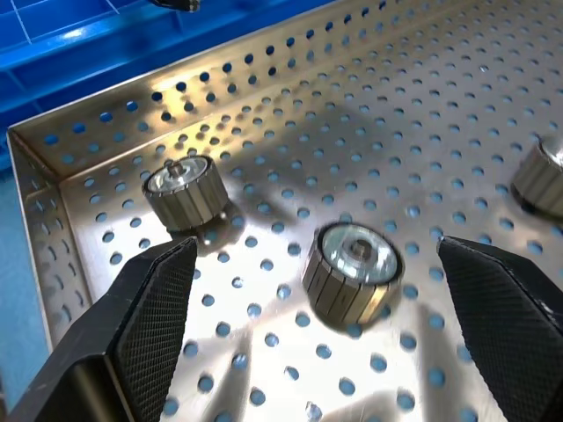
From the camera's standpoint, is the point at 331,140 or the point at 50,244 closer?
the point at 50,244

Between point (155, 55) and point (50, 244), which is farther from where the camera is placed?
point (155, 55)

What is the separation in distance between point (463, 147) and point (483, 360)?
0.140 meters

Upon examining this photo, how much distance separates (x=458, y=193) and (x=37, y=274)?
0.609 feet

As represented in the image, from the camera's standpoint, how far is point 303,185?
18.1 cm

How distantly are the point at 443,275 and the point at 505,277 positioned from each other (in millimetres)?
77

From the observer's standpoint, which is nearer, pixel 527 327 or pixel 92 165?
pixel 527 327

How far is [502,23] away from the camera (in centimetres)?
25.6

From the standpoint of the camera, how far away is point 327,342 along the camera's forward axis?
132 millimetres

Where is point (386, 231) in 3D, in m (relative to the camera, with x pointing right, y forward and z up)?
(0.051, 0.160, -0.009)

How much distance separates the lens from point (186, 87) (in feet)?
0.648

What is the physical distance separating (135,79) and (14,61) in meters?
0.056

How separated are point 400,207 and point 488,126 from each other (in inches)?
3.26

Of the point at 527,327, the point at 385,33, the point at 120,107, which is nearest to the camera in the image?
the point at 527,327

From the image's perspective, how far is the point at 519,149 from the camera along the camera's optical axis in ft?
0.612

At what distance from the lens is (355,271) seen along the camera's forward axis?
4.88 inches

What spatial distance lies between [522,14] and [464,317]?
286 mm

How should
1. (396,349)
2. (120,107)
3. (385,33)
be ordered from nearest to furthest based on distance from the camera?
(396,349), (120,107), (385,33)

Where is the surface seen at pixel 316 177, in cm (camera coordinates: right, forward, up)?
(2.1, 18.3, 1.9)

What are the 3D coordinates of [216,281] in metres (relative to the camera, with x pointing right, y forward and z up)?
(-0.026, 0.152, -0.030)

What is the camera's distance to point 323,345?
0.132 m

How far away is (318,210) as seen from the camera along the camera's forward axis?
0.170m

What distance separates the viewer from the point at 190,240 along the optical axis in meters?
0.101
